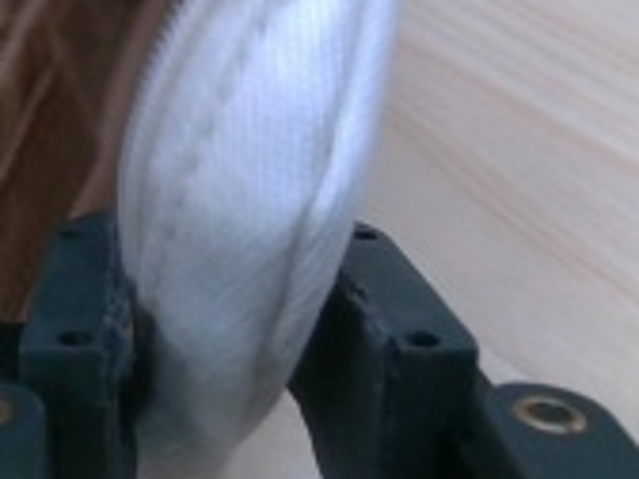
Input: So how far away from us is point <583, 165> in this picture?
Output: about 19.8 cm
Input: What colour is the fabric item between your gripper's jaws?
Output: The fabric is white.
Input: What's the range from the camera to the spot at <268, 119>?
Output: about 8.1 cm
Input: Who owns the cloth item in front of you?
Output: I can't tell from the photo.
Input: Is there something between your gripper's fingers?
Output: Yes, there is.
